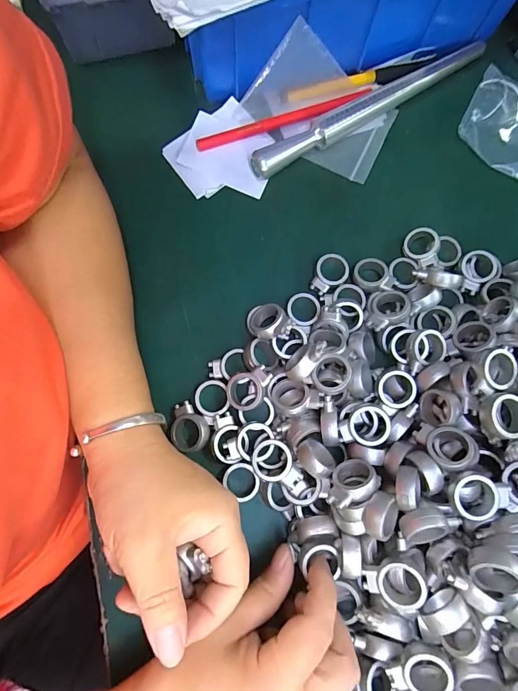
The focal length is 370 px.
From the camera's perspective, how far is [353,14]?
272mm

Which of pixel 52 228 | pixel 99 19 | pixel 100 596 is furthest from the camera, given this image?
pixel 99 19

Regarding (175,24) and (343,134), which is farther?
(343,134)

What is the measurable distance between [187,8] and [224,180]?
107 millimetres

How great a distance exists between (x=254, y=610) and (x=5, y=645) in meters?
0.262

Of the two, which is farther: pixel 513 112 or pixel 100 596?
pixel 513 112

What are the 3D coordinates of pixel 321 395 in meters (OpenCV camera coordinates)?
(0.042, 0.034, 0.250)

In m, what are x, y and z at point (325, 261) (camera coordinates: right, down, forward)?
(0.051, -0.066, 0.290)

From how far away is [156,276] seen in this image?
0.936ft

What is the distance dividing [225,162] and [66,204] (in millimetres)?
139

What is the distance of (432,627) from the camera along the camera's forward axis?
0.654 ft

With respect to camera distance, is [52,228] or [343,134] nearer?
[52,228]

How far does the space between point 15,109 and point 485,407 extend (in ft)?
0.912

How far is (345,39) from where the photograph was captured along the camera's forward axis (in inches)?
11.56

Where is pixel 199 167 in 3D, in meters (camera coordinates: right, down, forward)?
(-0.049, -0.147, 0.308)

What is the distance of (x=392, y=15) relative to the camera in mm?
282

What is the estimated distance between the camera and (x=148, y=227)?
29.3 cm

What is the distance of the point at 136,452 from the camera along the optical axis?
0.193 metres

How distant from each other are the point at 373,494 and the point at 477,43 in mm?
387

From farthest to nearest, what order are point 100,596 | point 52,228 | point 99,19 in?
point 99,19 → point 100,596 → point 52,228

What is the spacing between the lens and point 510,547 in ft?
0.651

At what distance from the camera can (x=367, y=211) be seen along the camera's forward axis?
307mm

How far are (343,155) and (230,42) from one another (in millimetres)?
121
